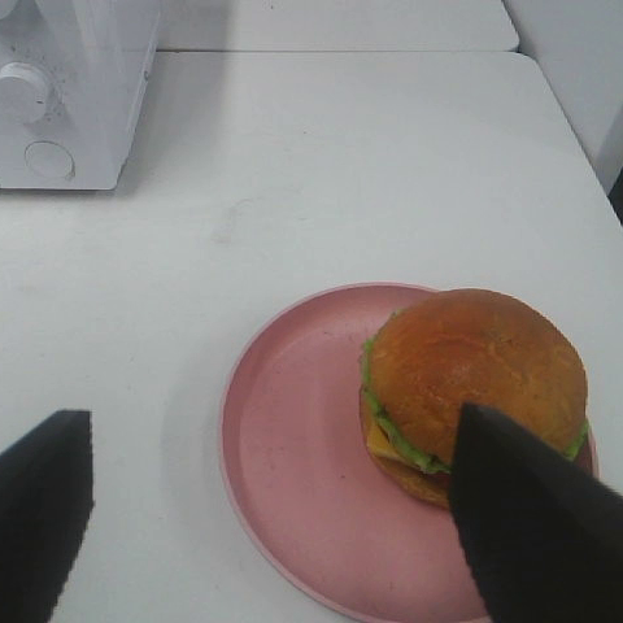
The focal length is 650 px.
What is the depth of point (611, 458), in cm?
38.4
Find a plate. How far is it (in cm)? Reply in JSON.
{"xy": [299, 443], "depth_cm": 37.9}
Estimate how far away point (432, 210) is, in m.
0.527
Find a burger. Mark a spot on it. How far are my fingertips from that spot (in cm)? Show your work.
Where the fingertips would meet: at (273, 454), depth ≈ 12.0 cm
Burger: at (474, 382), depth ≈ 29.8 cm
Ahead = object depth - fingertip depth = 29.8 - 12.0 = 17.8 cm
Right of the fingertips ≈ 9.2 cm
Down from the fingertips ≈ 1.3 cm
Total distance = √(ahead² + right² + down²) = √(17.8² + 9.2² + 1.3²) = 20.1 cm
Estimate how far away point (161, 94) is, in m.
0.638
